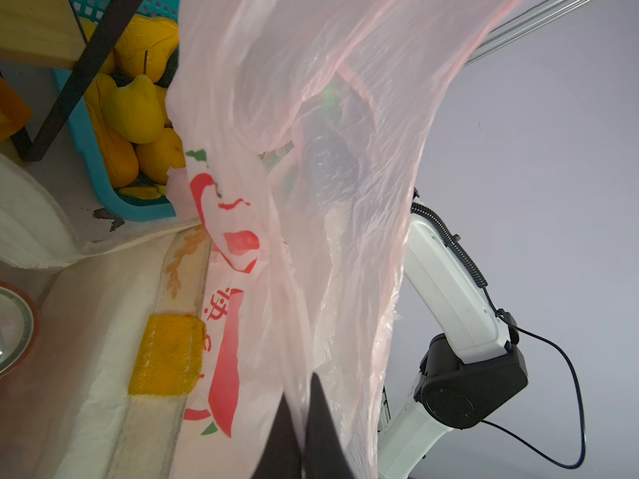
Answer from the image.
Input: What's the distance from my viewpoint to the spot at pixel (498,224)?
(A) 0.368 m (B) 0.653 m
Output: B
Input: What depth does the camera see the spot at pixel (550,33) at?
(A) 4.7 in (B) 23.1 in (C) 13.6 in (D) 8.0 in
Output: B
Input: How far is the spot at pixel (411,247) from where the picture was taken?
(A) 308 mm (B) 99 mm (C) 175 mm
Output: A
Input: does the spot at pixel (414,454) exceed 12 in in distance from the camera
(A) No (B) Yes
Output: B
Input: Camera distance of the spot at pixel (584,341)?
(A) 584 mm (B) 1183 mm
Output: A
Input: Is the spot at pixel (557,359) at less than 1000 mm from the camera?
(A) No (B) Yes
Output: B
